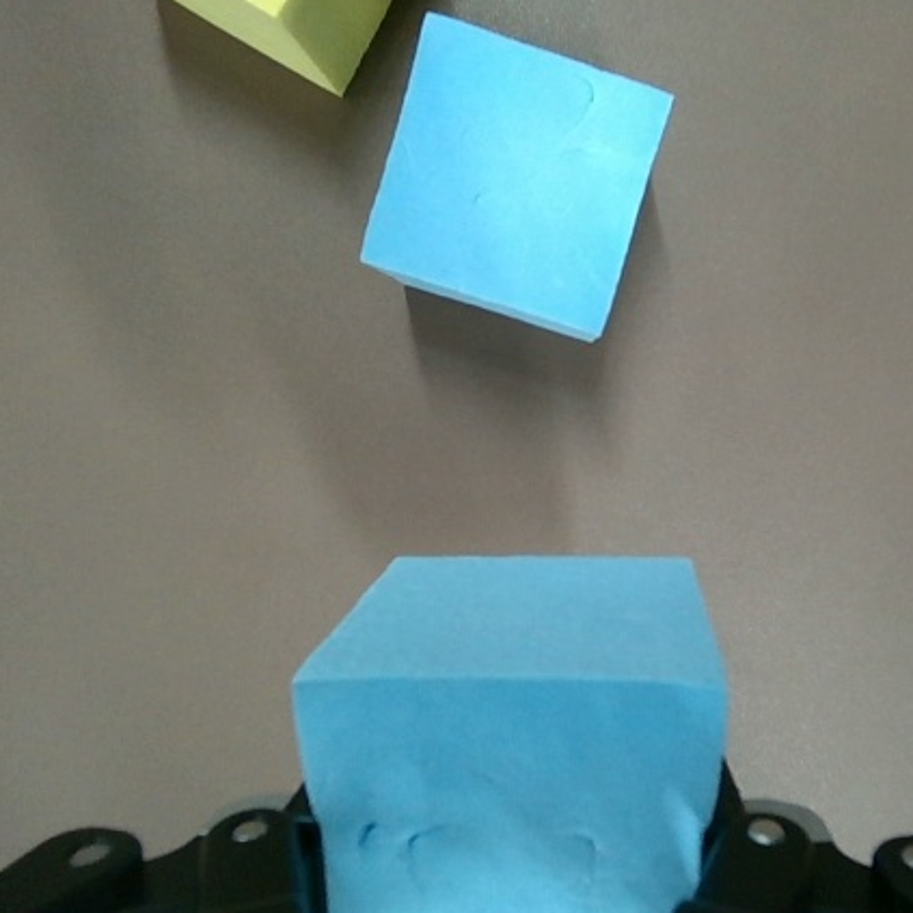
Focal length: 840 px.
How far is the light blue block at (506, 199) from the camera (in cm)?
19.3
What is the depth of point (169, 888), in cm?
10.9
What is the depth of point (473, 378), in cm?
26.1
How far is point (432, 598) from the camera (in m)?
0.14
